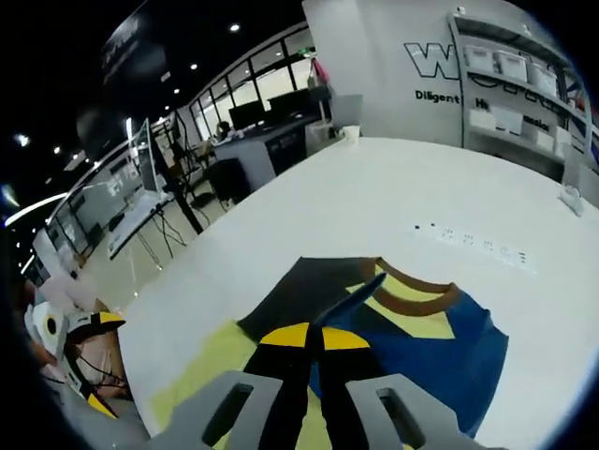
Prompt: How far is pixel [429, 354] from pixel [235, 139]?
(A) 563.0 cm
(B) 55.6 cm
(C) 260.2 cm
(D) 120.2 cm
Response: C

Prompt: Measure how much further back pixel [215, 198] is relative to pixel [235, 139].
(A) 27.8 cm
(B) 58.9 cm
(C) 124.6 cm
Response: B

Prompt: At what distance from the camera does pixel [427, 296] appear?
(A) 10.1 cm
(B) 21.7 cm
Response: B

